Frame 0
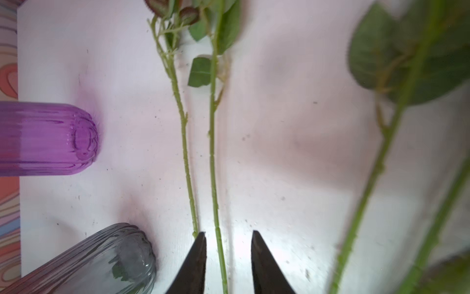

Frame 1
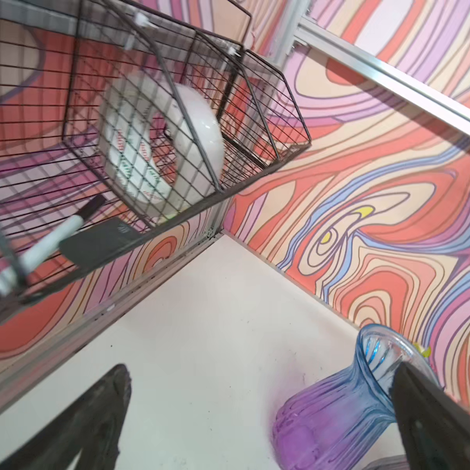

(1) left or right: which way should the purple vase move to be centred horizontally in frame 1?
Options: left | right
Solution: left
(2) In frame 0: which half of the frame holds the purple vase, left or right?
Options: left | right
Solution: left
